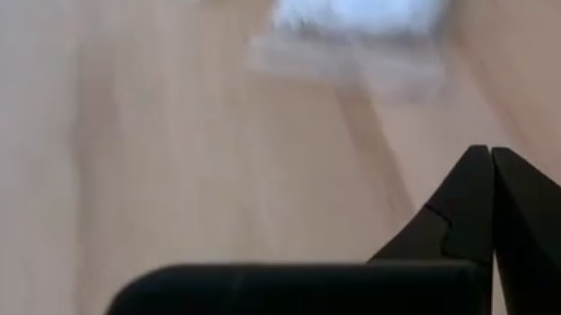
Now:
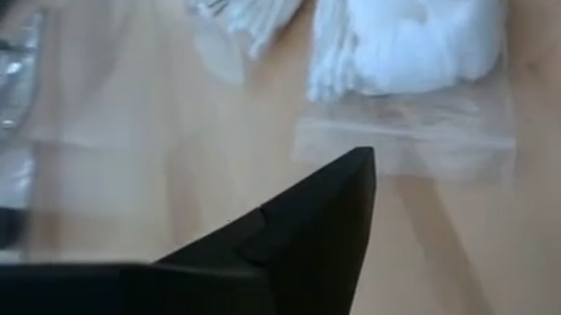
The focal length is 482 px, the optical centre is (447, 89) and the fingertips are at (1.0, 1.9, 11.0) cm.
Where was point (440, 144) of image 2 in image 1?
[383, 70]
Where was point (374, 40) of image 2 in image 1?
out of view
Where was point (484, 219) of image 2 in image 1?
[409, 124]
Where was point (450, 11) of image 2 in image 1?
out of view
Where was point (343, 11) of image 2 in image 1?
out of view
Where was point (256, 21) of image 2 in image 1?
out of view
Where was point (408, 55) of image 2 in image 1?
[378, 3]
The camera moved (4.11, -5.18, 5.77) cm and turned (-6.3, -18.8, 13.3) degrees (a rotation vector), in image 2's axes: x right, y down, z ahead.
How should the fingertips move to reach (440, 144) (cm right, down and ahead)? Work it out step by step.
Same point in image 1: (383, 70)
Lens distortion: small
With the camera's turn undone = (383, 70) rotated by (6.3, 18.8, -13.3) degrees = (533, 13)
Disparity in y = 13 − 144 = -131 px
Pixels from centre = 13 − 89 = -76 px
Depth = (focal length × move down − pixels from centre × move ahead) ÷ disparity = (482 × (-5.18) − (-76) × 5.77) ÷ (-131) = (-2496.76 − (-438.52)) ÷ (-131) = -2058.24 ÷ (-131) = 15.7 cm
Right of the camera = (x − centre x) × depth ÷ focal length = (440 − 447) × 15.7 ÷ 482 = -0.2 cm
Down from the camera = (y − centre y) × depth ÷ focal length = (144 − 89) × 15.7 ÷ 482 = 1.8 cm
From the fingertips = (right, down, depth) − fingertips = (-0.2, 1.8, 15.7) − (1.0, 1.9, 11.0) = (-1.2, -0.1, 4.7) cm
Between the fingers? no
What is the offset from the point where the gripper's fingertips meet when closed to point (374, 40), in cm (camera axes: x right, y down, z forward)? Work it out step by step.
Same point in image 1: out of view, so can't triangulate
Depth by eye ≈ 16.5 cm
Right of the camera = (x − centre x) × depth ÷ focal length = (374 − 447) × 16.5 ÷ 482 = -2.5 cm
Down from the camera = (y − centre y) × depth ÷ focal length = (40 − 89) × 16.5 ÷ 482 = -1.7 cm
From the fingertips = (right, down, depth) − fingertips = (-2.5, -1.7, 16.5) − (1.0, 1.9, 11.0) = (-3.5, -3.6, 5.5) cm
Between the fingers? no
